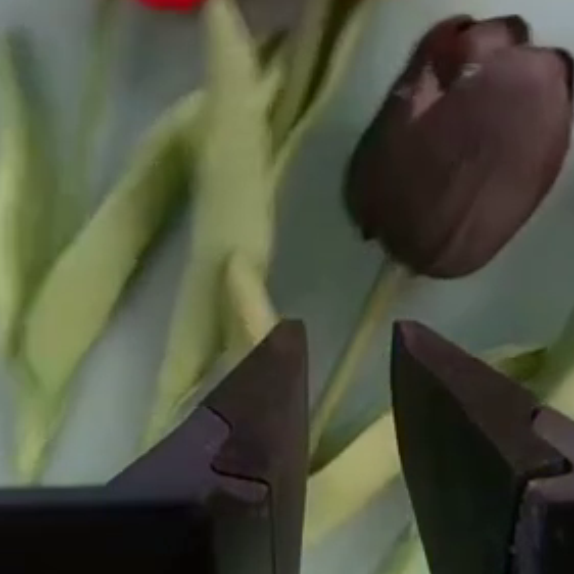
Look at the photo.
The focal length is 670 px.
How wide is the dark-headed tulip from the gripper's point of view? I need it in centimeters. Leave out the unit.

3

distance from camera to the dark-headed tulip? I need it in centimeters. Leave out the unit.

11

